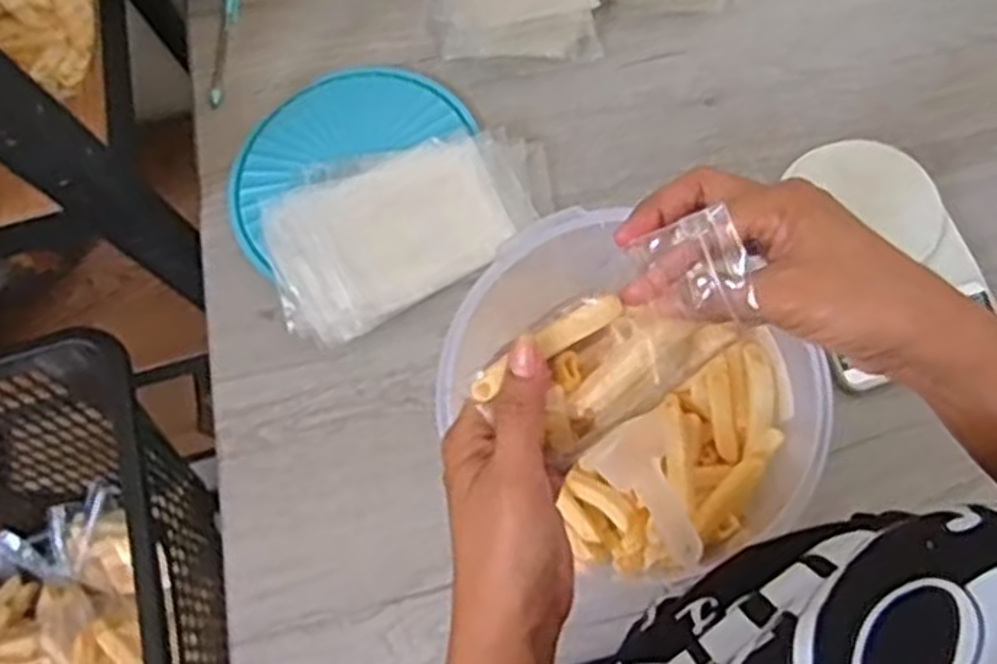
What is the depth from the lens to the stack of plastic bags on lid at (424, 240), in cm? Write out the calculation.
Edge pixels: (274, 283), (549, 181)
Real size across the line of sight ≈ 23.2 cm
Size in the image = √((549 - 274)² + (283 - 181)²) = 293 px
Focal length ≈ 920 px
Depth = focal length × real size / size in the image = 920 × 23.2 / 293 = 72.8 cm
